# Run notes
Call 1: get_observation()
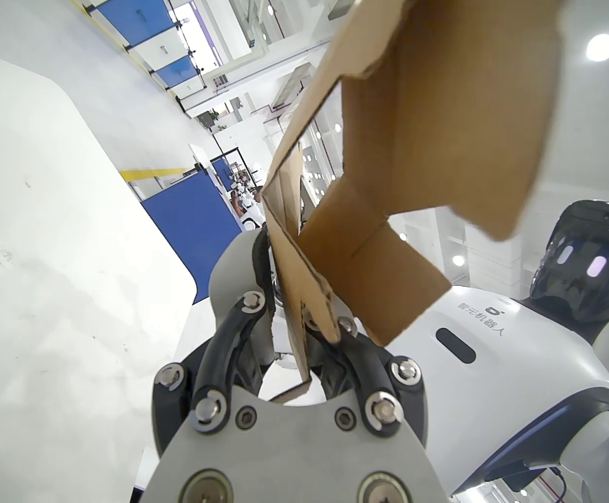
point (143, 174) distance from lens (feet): 7.9
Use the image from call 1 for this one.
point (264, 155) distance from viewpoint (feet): 20.8
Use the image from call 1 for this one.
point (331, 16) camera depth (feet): 15.5
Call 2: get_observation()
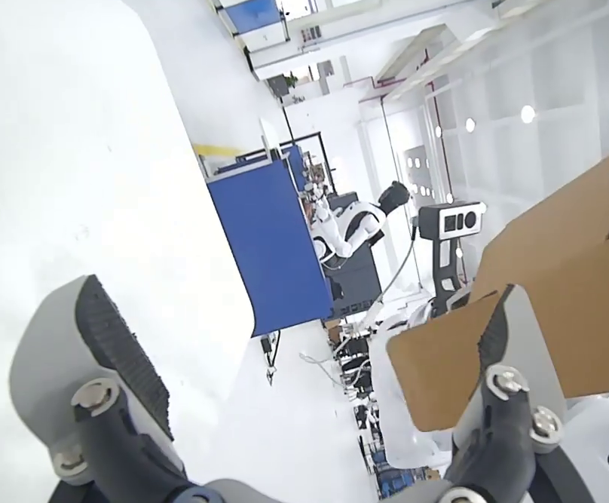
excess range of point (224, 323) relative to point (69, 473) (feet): 1.7
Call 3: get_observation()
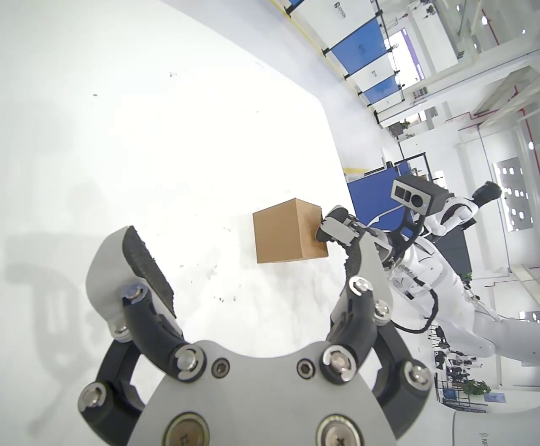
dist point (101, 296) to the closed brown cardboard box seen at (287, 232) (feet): 0.7
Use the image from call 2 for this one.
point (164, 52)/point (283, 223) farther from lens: point (164, 52)
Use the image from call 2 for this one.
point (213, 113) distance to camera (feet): 12.6
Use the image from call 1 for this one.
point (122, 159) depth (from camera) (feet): 6.9
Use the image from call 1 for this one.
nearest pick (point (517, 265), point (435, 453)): point (435, 453)
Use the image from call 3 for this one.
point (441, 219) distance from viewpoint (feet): 6.7
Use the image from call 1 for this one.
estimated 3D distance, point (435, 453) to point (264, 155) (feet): 22.4
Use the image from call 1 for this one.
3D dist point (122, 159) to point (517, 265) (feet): 18.5
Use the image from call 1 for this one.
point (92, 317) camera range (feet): 1.0
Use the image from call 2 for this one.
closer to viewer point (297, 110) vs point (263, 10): point (263, 10)
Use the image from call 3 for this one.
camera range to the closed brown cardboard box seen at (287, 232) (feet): 0.9
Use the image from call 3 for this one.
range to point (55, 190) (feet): 0.5
